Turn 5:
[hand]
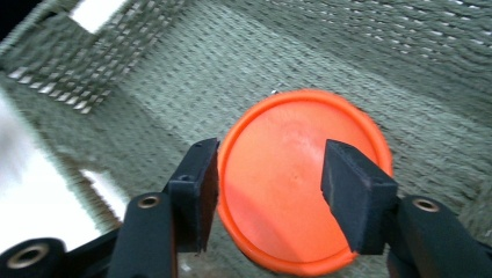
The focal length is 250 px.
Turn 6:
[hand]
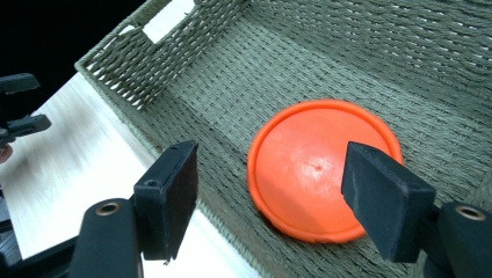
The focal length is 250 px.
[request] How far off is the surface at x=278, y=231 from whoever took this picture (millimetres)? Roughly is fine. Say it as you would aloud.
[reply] Two hundred fifty-five millimetres.
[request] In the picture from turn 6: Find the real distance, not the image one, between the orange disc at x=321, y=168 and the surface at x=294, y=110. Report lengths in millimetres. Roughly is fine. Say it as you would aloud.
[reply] Seventy-two millimetres.
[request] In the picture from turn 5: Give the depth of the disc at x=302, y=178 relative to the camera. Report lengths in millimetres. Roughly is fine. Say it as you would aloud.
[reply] Two hundred fifteen millimetres.
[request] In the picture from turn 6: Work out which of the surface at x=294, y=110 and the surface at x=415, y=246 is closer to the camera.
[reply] The surface at x=415, y=246.
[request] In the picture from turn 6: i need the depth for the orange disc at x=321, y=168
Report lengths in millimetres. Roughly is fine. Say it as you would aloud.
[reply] Two hundred fifty-four millimetres.
